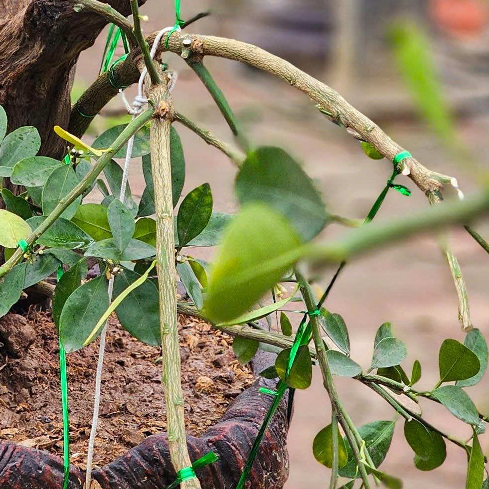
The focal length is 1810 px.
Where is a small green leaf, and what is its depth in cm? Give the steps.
Location: (249, 261)
Edges: (212, 321), (278, 213)
Size in the image = sqrt((278 - 212)**2 + (321 - 213)**2) = 127 px
Actual size ~ 5.5 cm
Depth = focal length * actual size / size in the image = 1810 * 5.5 / 127 = 78.4 cm
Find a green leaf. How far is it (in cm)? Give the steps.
Location: (422, 79)
Edges: (399, 22), (451, 144)
Size in the image = sqrt((451 - 399)**2 + (144 - 22)**2) = 133 px
Actual size ~ 5.4 cm
Depth = focal length * actual size / size in the image = 1810 * 5.4 / 133 = 73.5 cm
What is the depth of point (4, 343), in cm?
122.6
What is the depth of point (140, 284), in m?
1.039
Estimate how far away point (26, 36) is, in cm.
114.0
